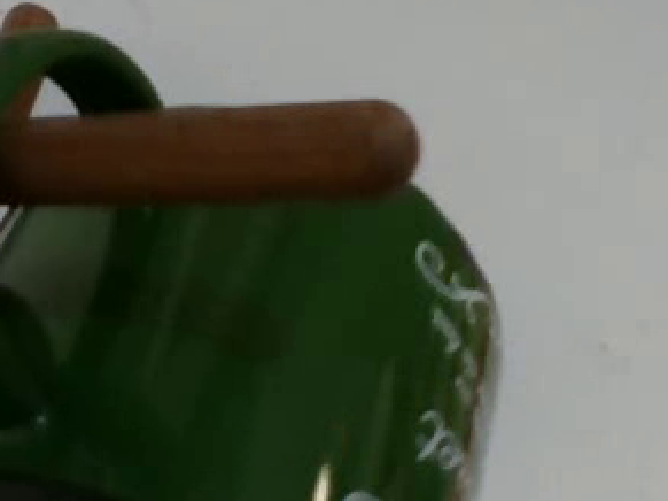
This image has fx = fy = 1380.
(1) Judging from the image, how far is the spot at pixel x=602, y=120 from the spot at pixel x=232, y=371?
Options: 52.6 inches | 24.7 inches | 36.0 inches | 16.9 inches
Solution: 16.9 inches
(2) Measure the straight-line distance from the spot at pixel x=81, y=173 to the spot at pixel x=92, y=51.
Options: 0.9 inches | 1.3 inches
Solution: 1.3 inches
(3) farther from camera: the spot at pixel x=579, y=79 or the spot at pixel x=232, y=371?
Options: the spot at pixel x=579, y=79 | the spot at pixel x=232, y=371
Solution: the spot at pixel x=579, y=79
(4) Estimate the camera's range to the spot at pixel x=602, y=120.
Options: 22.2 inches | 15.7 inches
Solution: 22.2 inches
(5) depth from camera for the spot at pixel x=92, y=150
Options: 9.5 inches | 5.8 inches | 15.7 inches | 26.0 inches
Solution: 5.8 inches
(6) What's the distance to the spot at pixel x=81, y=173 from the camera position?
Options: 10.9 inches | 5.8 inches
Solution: 5.8 inches
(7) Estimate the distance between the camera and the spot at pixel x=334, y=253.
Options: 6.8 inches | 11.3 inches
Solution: 6.8 inches
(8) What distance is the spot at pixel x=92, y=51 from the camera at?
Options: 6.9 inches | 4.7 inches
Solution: 6.9 inches
